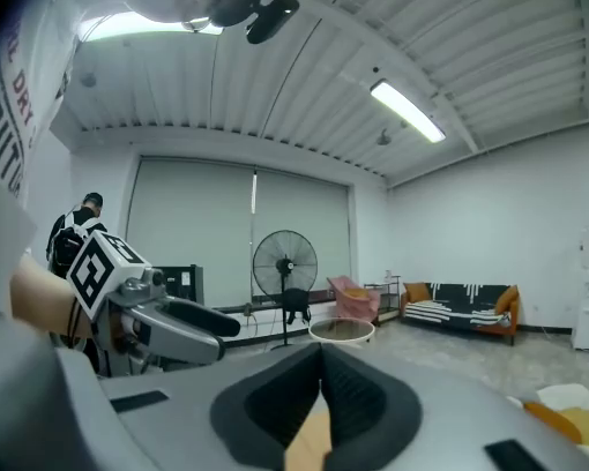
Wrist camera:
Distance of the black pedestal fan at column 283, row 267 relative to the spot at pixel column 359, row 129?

215.3 cm.

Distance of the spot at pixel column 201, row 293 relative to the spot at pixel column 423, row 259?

346.6 cm.

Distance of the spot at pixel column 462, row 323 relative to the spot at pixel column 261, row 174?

359.5 cm.

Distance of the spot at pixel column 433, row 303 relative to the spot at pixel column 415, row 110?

265.7 cm.

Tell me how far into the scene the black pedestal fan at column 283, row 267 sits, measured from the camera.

188.8 cm.

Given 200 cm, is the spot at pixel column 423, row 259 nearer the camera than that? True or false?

False.

